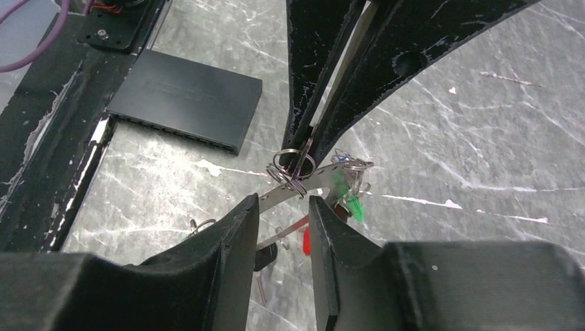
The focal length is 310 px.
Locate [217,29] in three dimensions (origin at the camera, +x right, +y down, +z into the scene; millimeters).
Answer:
(-109, -198, 457)

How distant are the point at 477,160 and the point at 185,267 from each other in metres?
0.438

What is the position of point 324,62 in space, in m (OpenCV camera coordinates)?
(0.009, -0.030, 0.091)

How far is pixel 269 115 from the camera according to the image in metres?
0.407

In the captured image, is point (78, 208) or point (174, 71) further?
point (174, 71)

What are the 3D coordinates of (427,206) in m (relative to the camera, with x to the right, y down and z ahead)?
(0.163, 0.049, 0.377)

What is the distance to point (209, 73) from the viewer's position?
1.295 feet

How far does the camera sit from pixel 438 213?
14.77 inches

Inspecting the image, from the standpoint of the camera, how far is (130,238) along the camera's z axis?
0.331m

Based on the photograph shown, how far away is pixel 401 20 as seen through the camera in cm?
7.0

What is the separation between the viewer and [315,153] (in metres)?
0.125

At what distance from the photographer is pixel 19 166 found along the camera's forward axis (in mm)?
345

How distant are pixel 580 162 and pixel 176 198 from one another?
1.758ft

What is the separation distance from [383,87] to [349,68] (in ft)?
0.037

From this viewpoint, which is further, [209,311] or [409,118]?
[409,118]

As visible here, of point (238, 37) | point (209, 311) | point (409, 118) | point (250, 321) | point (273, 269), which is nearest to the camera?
point (209, 311)

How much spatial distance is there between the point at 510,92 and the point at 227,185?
0.438m

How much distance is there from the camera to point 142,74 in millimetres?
385

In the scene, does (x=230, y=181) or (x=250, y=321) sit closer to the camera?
(x=250, y=321)

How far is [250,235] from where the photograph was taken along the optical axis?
0.429 ft

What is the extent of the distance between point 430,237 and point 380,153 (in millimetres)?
116

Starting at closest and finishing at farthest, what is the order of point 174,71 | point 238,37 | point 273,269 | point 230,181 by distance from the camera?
point 273,269 < point 230,181 < point 174,71 < point 238,37

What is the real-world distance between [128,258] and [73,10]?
36.4 centimetres
